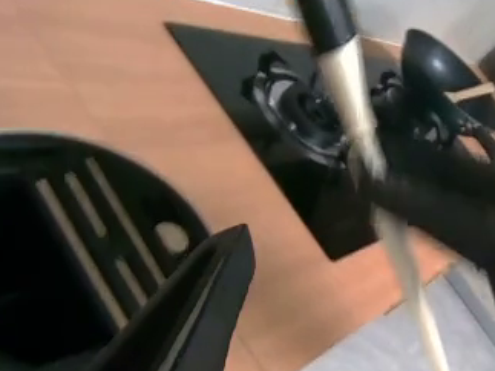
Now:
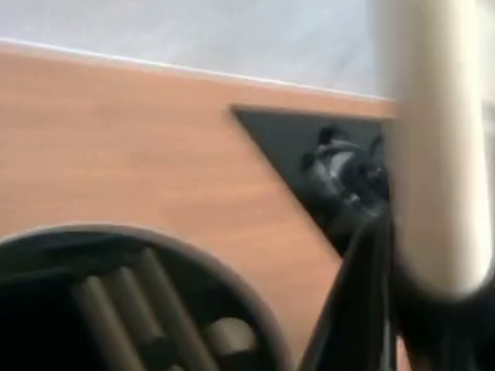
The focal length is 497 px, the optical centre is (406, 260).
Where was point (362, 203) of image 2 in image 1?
[300, 133]
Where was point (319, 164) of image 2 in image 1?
[258, 90]
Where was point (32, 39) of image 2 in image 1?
out of view
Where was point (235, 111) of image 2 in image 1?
[169, 29]
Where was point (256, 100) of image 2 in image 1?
[190, 19]
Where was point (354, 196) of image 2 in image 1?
[292, 126]
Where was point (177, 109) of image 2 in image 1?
[109, 22]
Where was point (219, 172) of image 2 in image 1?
[155, 91]
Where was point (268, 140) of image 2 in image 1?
[205, 61]
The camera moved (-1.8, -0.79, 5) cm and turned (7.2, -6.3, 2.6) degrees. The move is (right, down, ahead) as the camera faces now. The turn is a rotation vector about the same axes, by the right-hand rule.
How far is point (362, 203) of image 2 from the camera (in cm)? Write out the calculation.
Same point in image 1: (300, 133)
Lens distortion: small
Without the rotation = (300, 133) rotated by (-7.2, 6.3, -2.6) degrees = (354, 203)
Shift in x = 354 − 362 = -8 px, too small to triangulate
Depth by eye ≈ 68.3 cm
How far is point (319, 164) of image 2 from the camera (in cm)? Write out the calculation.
Same point in image 1: (258, 90)
Lens distortion: small
Without the rotation = (258, 90) rotated by (-7.2, 6.3, -2.6) degrees = (314, 166)
Shift in x = 314 − 319 = -5 px, too small to triangulate
Depth by eye ≈ 70.5 cm
